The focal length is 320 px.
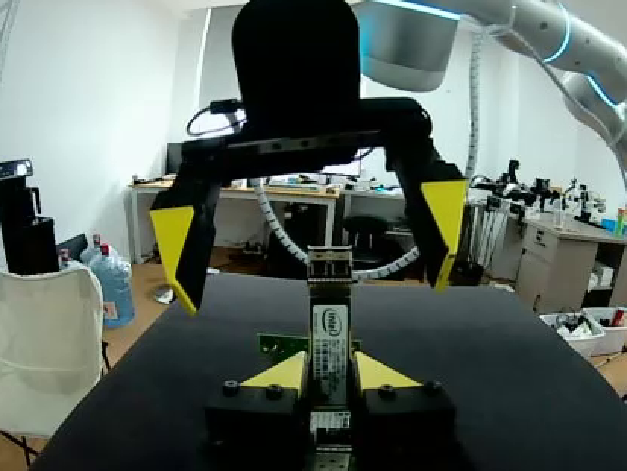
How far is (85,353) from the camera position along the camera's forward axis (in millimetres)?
766

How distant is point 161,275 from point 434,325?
243.7 cm

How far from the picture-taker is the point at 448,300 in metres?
0.59

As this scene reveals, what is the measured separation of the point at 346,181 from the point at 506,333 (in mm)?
2381

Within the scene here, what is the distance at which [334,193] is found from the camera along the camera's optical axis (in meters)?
2.37

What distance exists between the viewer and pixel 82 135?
180.1 cm

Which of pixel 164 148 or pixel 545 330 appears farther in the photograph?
pixel 164 148

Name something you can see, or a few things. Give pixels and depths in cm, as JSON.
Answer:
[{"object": "optical module", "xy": [330, 318], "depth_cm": 11.1}]

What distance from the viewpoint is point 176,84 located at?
9.459 ft

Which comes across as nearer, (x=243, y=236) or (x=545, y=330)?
(x=545, y=330)

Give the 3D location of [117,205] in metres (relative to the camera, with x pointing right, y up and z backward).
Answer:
(-1.659, 0.247, -2.332)

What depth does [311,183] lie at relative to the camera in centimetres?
275.7

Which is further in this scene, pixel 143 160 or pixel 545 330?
pixel 143 160

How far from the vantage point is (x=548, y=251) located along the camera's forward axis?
1.54 meters

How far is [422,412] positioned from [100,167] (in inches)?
105.57

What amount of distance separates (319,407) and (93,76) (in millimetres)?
2654

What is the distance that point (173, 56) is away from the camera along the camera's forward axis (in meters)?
2.76

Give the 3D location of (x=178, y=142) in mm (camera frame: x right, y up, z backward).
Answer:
(-1413, 965, -3020)
